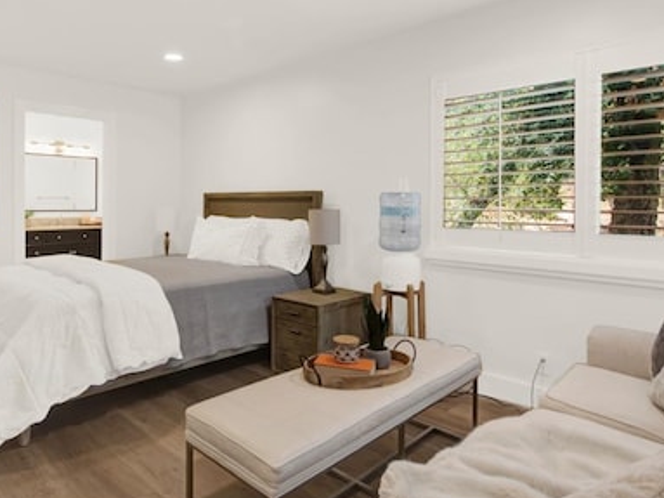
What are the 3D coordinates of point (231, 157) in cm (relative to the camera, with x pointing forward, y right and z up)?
(481, -105, 96)

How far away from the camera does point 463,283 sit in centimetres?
330

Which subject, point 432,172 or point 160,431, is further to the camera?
point 432,172

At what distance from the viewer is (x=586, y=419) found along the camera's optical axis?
188 centimetres

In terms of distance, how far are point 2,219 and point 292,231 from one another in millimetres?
2655

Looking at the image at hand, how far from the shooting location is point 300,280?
3.97 m

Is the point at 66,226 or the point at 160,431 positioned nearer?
the point at 160,431

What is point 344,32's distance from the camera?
3.39m

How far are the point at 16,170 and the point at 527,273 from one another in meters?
4.28

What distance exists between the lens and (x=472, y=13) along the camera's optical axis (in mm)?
3090

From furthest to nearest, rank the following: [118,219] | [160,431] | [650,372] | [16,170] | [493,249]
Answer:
[118,219], [16,170], [493,249], [160,431], [650,372]

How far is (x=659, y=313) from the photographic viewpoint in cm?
266

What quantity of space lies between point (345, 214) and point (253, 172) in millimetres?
1215

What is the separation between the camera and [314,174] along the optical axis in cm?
404

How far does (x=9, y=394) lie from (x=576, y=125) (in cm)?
329

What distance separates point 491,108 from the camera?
3096 mm

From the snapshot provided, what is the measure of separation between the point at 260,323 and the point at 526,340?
5.79 feet

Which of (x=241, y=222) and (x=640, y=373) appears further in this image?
(x=241, y=222)

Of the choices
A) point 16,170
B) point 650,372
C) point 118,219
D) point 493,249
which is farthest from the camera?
point 118,219

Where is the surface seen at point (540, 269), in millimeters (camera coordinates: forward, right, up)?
(2965, 1193, -103)

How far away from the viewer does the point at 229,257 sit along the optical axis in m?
4.08

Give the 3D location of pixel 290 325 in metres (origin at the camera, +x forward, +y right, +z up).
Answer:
(3.47, -0.31, -0.53)

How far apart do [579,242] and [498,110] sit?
92 cm
